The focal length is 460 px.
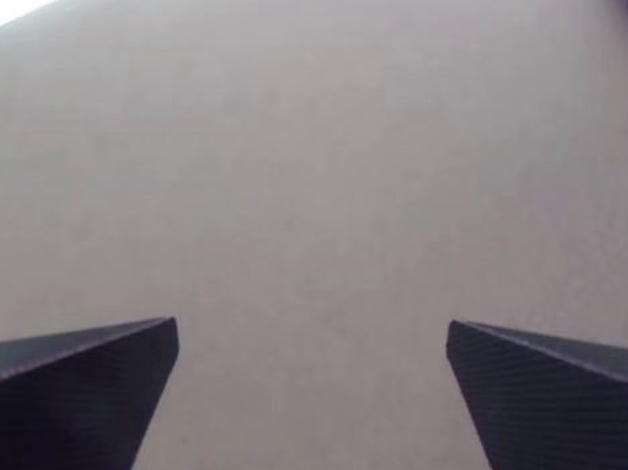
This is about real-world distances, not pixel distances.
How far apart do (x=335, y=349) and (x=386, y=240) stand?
71 mm

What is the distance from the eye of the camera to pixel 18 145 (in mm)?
246

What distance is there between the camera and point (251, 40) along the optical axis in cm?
29.9

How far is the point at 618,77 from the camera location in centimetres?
36.6

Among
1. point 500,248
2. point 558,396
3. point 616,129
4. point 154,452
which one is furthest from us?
point 616,129

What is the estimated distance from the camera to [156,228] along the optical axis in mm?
248

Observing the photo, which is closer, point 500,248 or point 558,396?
point 558,396

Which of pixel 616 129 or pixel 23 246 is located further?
pixel 616 129

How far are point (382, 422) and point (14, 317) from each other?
21.3cm

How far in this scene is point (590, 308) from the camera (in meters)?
0.279

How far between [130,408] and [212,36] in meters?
0.275

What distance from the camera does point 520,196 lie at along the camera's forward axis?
29.6 centimetres

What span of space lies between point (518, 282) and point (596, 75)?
243 mm

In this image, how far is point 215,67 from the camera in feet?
0.942

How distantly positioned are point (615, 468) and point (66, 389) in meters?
0.084

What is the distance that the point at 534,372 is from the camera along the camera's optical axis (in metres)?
0.072

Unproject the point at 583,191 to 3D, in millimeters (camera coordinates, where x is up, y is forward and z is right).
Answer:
(32, 310, 207)

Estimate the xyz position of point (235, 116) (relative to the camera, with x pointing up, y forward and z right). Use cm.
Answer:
(7.4, 27.8, -4.9)

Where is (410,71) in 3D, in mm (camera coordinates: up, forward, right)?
(118, 314, 70)

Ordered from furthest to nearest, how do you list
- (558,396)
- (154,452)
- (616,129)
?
(616,129), (154,452), (558,396)

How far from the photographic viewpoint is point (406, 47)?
321mm

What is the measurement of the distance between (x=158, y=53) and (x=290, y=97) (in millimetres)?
97

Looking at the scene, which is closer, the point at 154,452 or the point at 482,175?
the point at 154,452
